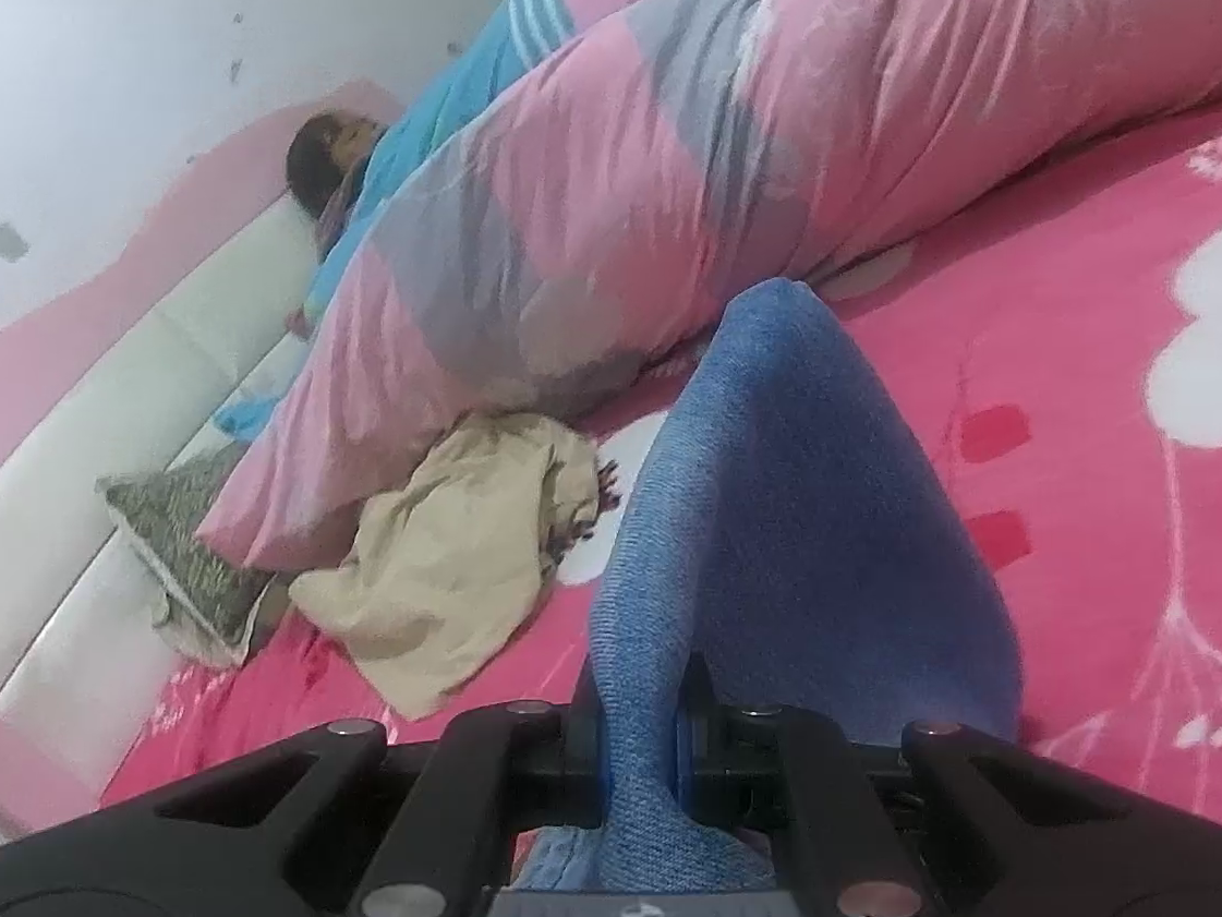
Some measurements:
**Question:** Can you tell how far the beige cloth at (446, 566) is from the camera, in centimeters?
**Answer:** 64.4 centimeters.

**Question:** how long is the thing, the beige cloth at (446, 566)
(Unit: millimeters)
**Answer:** 287 millimeters.

